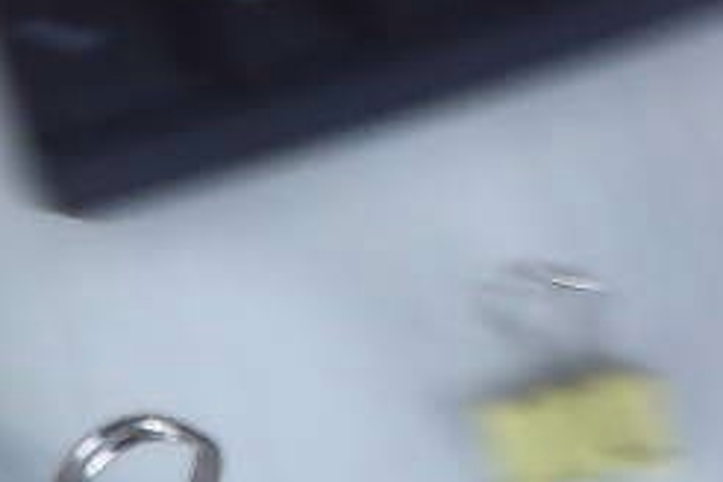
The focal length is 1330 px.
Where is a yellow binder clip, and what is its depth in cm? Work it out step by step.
Pixel: (589, 418)
Endpoints: (542, 265), (587, 481)
Size in the image = sqrt((587 - 542)**2 + (481 - 265)**2) = 221 px
True size ~ 3.6 cm
Depth = focal length * true size / size in the image = 1330 * 3.6 / 221 = 21.7 cm
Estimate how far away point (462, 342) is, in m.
0.213
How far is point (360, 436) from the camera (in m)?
0.212
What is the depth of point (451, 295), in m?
0.215
